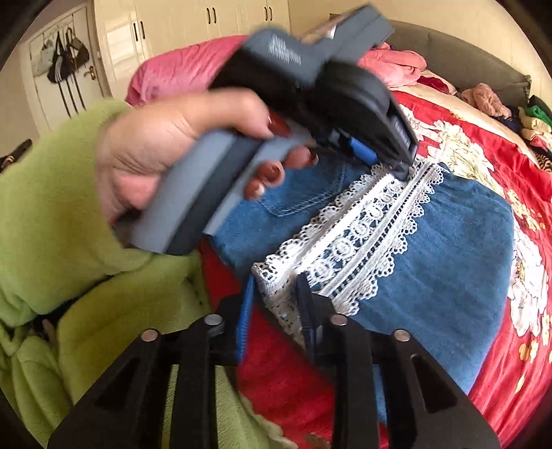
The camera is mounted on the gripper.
Q1. Estimate depth: the pants @ (x=449, y=263). In inches, please. Digits only.
A1. 4.6

Q2. How far is the spot at (x=173, y=216) from where the picture was taken, in inches? Digits only.
A2. 4.0

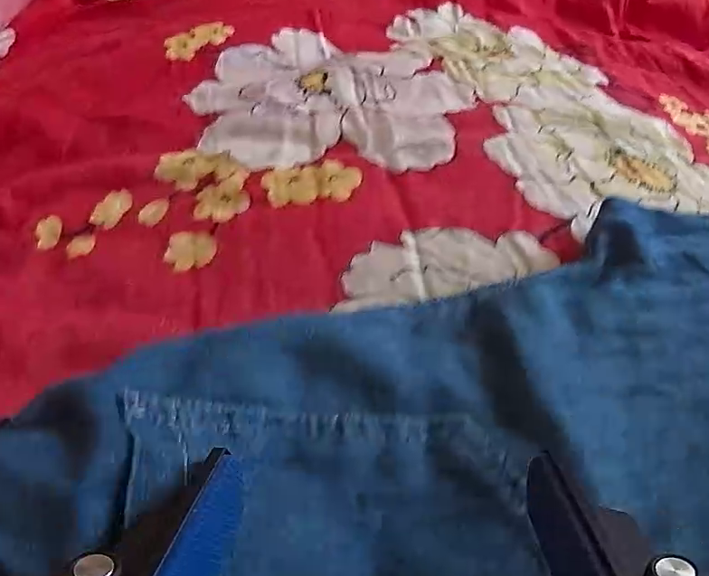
Q3. Estimate depth: the spot at (x=613, y=444). In inches, please. Digits only.
A3. 5.9

Q4. How far is the spot at (x=373, y=137) from where the picture was taken, in inches? Digits only.
A4. 10.8

